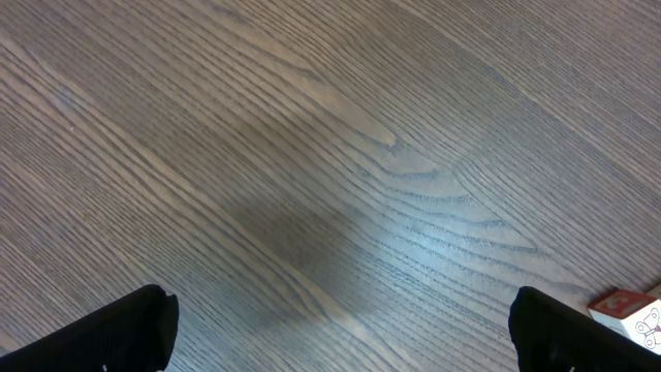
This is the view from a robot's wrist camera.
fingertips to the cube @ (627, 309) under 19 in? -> Yes
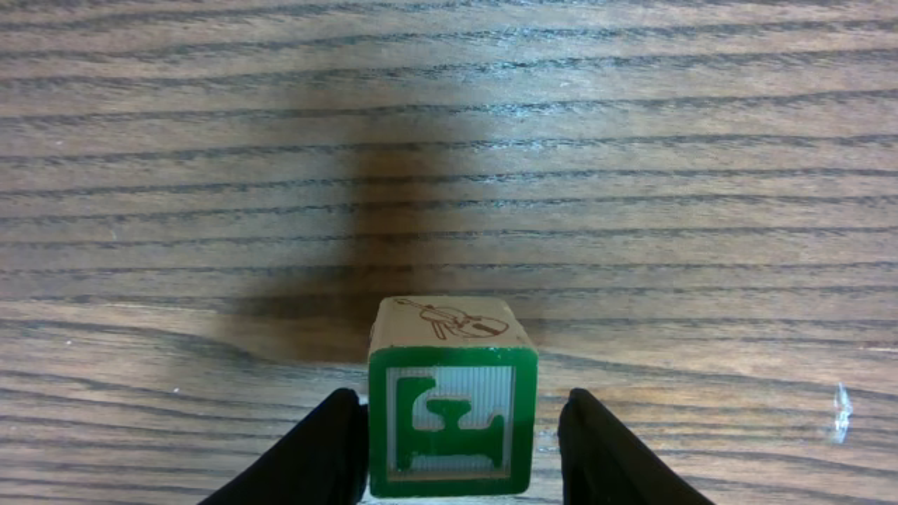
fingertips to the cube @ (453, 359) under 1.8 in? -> Yes
